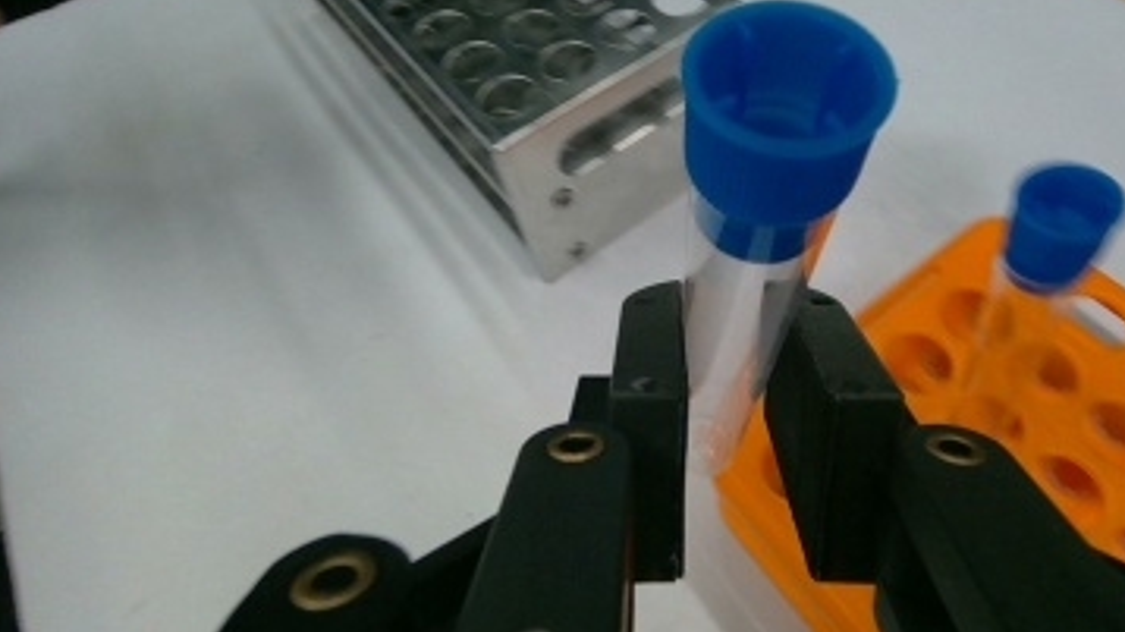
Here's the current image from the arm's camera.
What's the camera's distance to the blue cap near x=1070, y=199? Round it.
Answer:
11cm
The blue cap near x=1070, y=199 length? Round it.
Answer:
2cm
